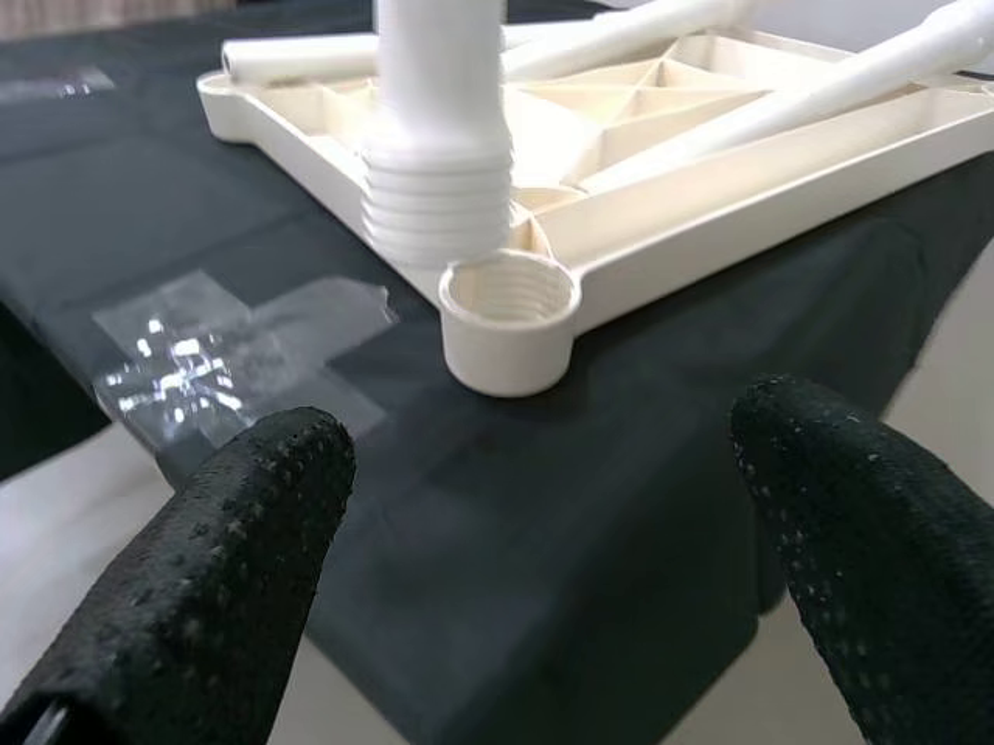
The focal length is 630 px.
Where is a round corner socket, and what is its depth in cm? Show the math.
Pixel: (533, 326)
Opposite edges: (510, 250), (510, 396)
Size in pixels = 396 - 250 = 146 px
Physical size: about 5.8 cm
Distance from the camera = focal length * physical size / size in pixels = 630 * 5.8 / 146 = 25.0 cm
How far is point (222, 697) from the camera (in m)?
0.062
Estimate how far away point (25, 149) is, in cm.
41.8
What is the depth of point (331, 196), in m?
0.343
